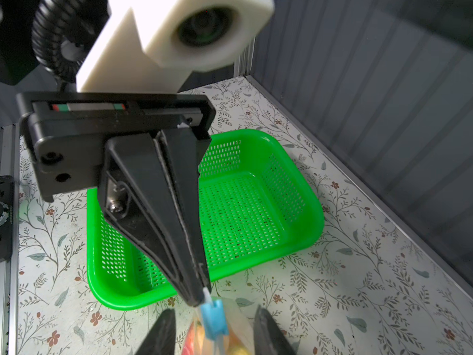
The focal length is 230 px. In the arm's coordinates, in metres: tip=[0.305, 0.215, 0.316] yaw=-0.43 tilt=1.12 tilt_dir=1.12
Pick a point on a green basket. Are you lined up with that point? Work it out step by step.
Green basket: at (262, 214)
Where the gripper would land if lowered straight down: (212, 326)
Gap right in the image ~ 0.114 m
Gap up in the image ~ 0.240 m
Image right, in the arm's axes = (cos(yaw), sin(yaw)) = (cos(-0.43), sin(-0.43)) = (0.909, -0.417)
Image up, in the arm's axes = (-sin(yaw), cos(yaw)) = (0.417, 0.909)
Move = gap right * image right + gap up * image up = 0.114 * (0.909, -0.417) + 0.240 * (0.417, 0.909) = (0.204, 0.171) m
Target = tip + move = (0.305, 0.215) + (0.204, 0.171) = (0.509, 0.386) m
Length of the move = sqrt(0.204**2 + 0.171**2) = 0.266 m
Lined up (within 0.02 m)? 0.266 >= 0.02, so no
